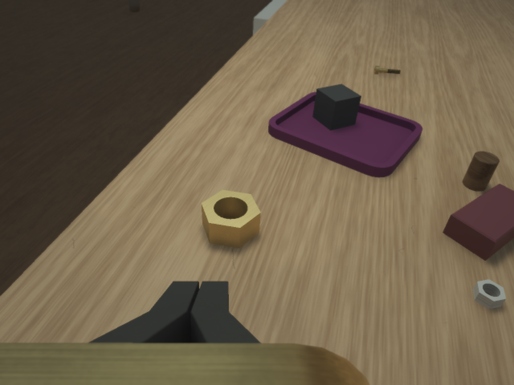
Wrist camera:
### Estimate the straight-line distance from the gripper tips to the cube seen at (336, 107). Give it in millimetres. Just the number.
318

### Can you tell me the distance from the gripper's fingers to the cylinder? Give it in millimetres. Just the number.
304

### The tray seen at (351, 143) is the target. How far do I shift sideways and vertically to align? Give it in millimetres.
110 to the right, then 41 up

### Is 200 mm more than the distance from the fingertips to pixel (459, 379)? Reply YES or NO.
YES

